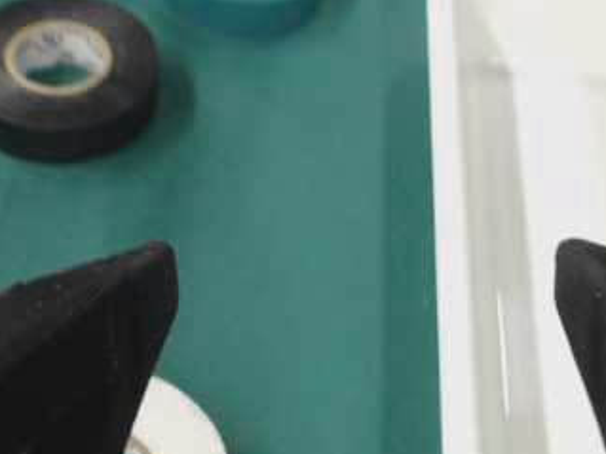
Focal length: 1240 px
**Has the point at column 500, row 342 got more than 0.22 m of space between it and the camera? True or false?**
true

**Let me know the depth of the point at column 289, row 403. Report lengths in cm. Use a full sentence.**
The point at column 289, row 403 is at a depth of 38.4 cm.

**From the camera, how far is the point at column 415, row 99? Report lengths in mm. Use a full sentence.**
The distance from the camera to the point at column 415, row 99 is 472 mm.

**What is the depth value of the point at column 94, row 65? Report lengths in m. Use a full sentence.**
Seen from the camera, the point at column 94, row 65 lies at a depth of 0.462 m.

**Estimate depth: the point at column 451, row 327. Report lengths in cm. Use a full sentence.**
In this image, the depth of the point at column 451, row 327 is roughly 35.3 cm.

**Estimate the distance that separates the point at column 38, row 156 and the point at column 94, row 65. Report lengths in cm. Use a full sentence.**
The actual distance between the point at column 38, row 156 and the point at column 94, row 65 is close to 4.8 cm.

